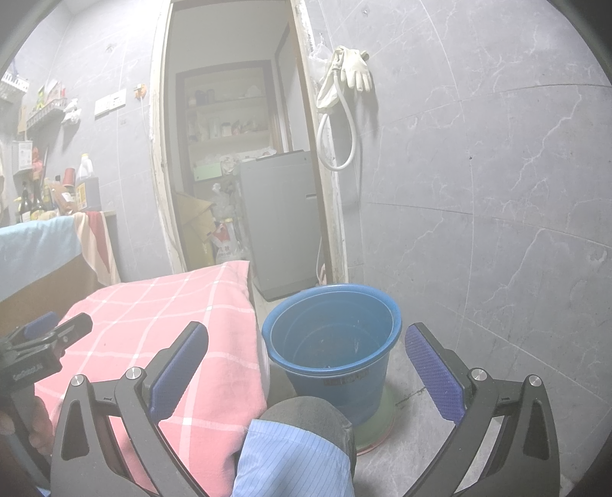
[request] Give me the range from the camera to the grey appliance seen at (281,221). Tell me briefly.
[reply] 1348 mm.
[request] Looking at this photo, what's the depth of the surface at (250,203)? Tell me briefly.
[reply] It's about 1261 mm away.
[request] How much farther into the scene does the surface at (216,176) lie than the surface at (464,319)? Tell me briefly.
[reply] The surface at (216,176) is 1303 mm farther back.
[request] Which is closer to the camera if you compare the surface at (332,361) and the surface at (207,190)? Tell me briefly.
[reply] The surface at (332,361) is closer.
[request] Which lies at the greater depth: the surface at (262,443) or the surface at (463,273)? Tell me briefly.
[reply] I think the surface at (463,273).
